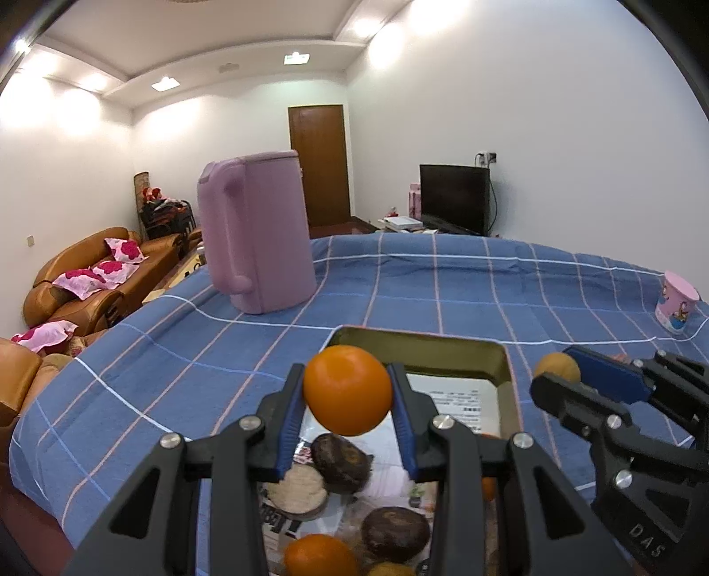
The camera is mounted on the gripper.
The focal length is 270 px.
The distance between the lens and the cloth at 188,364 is 10 in.
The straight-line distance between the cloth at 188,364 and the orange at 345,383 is 10 in.
